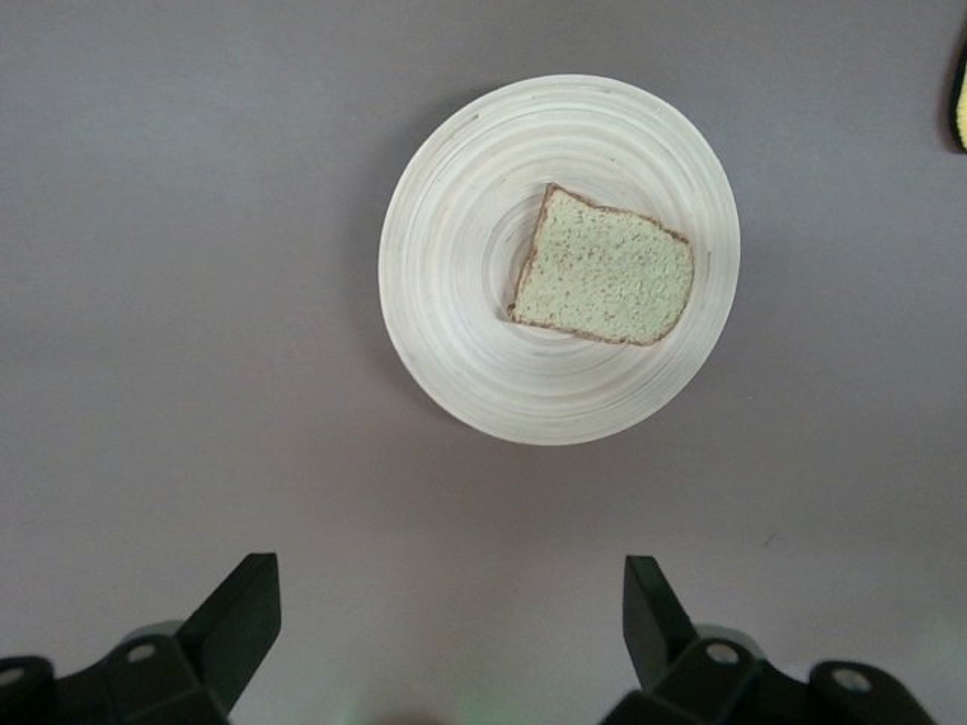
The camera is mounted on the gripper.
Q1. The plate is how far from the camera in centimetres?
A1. 46.0

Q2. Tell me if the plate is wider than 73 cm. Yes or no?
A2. no

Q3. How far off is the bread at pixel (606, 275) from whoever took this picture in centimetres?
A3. 49.0

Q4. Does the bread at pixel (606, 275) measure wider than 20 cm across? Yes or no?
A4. no

